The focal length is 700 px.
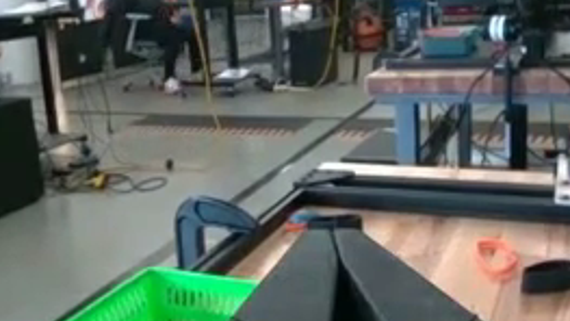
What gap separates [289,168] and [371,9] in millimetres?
1993

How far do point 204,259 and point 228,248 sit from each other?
0.032 m

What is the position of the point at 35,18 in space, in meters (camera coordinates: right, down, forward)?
(-1.535, -0.876, 4.270)

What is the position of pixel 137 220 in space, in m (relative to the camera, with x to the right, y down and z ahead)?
(-0.735, 0.295, 3.498)

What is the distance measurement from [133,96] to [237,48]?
1.079 metres

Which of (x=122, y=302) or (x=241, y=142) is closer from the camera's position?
(x=122, y=302)

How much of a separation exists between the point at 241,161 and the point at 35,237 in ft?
4.503

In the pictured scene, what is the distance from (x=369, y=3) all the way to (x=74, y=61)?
2.382 meters

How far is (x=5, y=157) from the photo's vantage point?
3.635 meters

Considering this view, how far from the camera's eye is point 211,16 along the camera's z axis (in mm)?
5696

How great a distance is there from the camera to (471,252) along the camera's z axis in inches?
26.82

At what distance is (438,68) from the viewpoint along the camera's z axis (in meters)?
1.884

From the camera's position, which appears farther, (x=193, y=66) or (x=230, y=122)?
(x=193, y=66)

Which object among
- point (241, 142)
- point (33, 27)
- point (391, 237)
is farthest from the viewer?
point (241, 142)

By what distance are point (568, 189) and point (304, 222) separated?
0.290 meters

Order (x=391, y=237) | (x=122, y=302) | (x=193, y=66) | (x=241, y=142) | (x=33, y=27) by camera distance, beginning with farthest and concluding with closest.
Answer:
(x=193, y=66) > (x=241, y=142) > (x=33, y=27) > (x=391, y=237) > (x=122, y=302)

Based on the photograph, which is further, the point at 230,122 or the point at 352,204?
the point at 230,122

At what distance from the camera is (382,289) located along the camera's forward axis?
0.083 meters

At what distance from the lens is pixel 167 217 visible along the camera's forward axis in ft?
11.533

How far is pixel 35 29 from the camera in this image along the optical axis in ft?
14.395

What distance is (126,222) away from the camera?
347.3 centimetres

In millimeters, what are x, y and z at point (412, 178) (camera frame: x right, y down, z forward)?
(157, 22, 868)

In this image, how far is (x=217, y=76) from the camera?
19.979 ft
